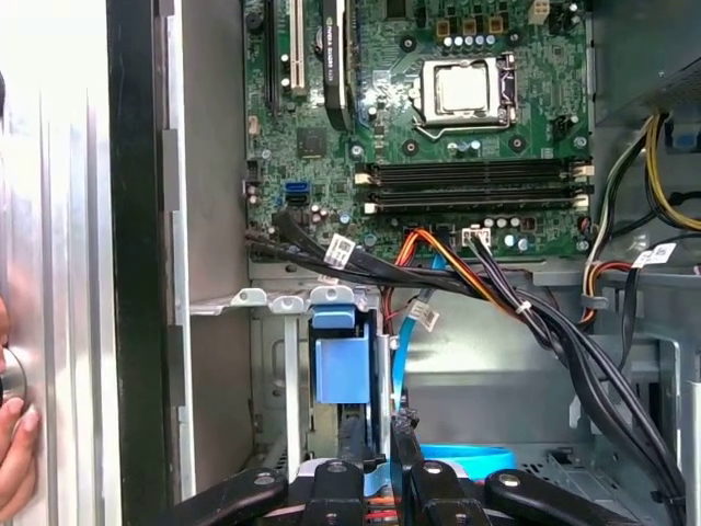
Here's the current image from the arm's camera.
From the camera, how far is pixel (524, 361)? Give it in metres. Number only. 0.323
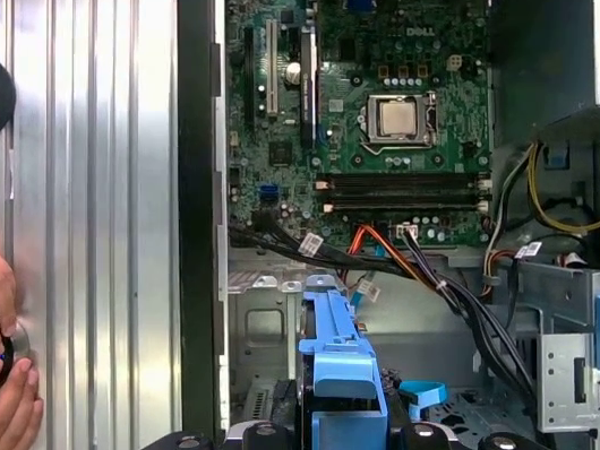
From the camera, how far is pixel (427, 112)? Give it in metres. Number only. 0.412
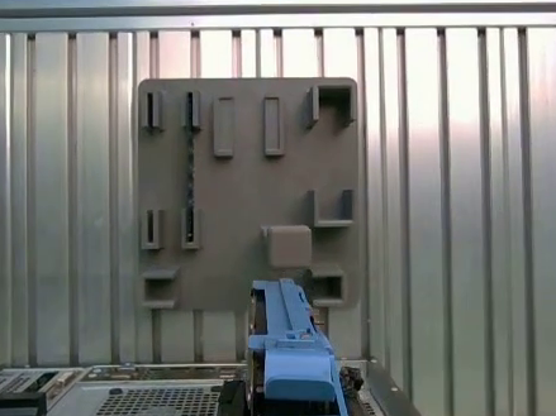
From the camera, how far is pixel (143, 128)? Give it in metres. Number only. 0.455
